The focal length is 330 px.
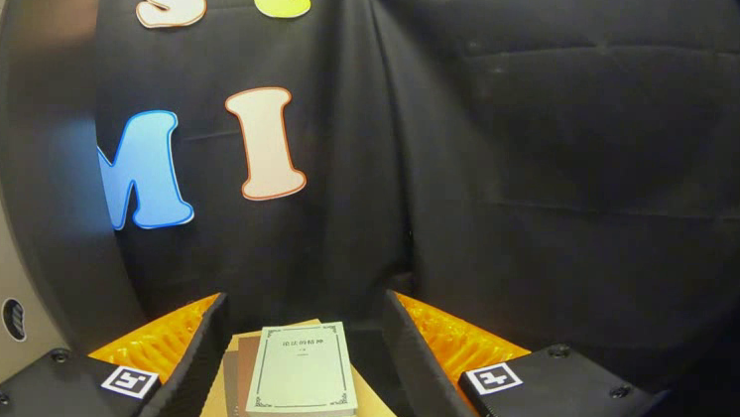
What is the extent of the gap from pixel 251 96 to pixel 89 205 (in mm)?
477

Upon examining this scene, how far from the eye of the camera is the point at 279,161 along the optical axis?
28.71 inches

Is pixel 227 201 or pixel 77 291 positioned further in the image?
pixel 227 201

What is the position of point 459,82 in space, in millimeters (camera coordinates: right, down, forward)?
(209, -299, 625)

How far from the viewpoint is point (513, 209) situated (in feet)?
2.005

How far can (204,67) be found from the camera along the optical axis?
60.0 cm

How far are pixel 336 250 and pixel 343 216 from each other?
0.350ft

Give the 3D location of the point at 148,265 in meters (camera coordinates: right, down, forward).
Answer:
(-0.511, 0.176, 0.607)

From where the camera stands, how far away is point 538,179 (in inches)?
22.18

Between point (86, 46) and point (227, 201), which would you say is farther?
point (227, 201)

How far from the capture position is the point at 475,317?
0.698 metres

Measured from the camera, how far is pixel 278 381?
1.474ft

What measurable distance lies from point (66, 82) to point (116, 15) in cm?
42.9

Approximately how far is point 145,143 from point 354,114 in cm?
51.2

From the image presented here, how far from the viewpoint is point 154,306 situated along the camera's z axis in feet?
2.059

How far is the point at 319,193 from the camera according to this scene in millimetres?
792

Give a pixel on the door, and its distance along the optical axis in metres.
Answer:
(50, 131), 0.210 metres
